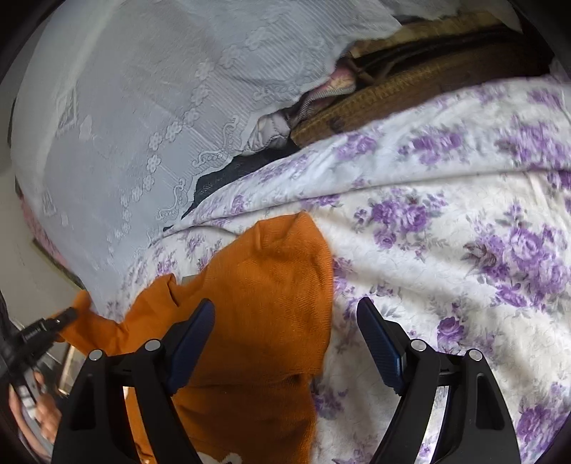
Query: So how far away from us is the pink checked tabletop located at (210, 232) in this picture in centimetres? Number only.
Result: No pink checked tabletop in this image.
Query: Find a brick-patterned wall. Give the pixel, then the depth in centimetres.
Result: Brick-patterned wall not found.
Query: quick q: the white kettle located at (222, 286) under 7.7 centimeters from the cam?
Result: Can't see any white kettle.
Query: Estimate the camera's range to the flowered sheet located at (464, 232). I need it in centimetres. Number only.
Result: 9.6
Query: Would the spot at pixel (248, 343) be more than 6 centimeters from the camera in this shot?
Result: Yes.
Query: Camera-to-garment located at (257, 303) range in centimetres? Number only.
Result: 16.3
